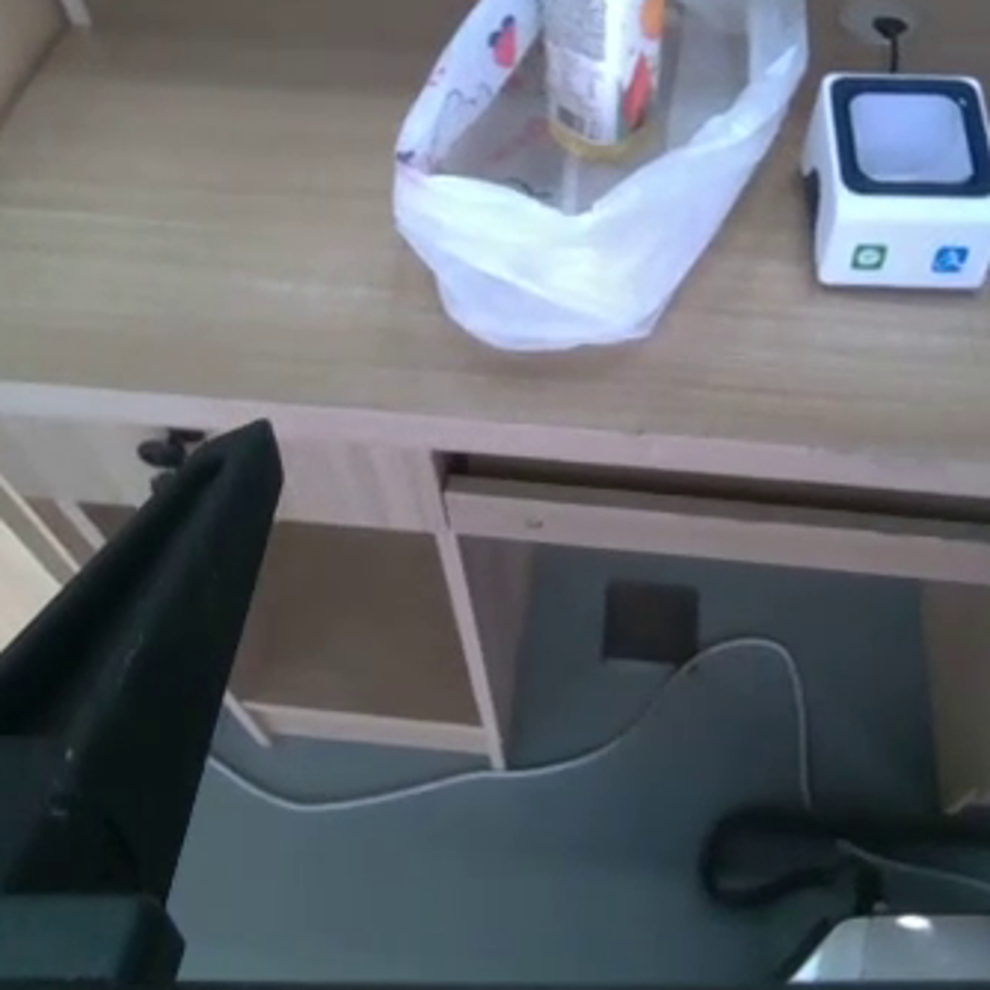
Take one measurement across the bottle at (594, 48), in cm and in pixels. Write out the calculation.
Physical size ≈ 6.9 cm
Edges: (546, 48), (662, 48)
Apparent size = 662 - 546 = 116 px
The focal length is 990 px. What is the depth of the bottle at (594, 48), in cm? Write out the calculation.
Distance = focal length × physical size / apparent size = 990 × 6.9 / 116 = 58.9 cm
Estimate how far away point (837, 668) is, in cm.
120.4
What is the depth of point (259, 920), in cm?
105.8
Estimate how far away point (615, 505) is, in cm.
59.6
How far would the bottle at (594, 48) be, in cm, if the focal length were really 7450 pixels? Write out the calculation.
Distance = focal length × physical size / apparent size = 7450 × 6.9 / 116 = 443.1 cm
